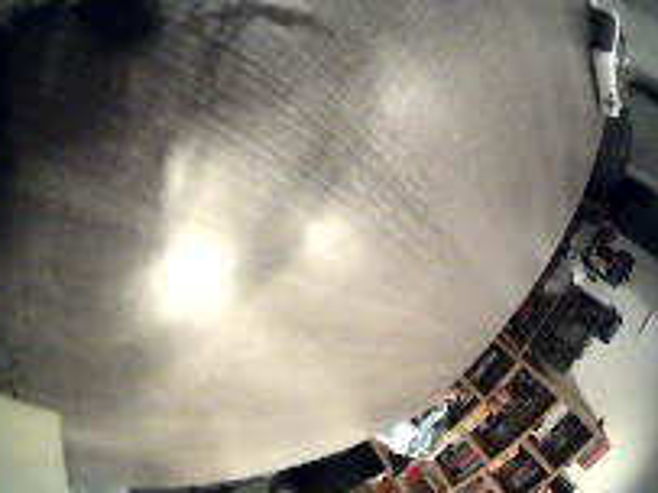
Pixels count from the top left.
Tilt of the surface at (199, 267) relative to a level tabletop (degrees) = 0
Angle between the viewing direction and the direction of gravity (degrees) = 39
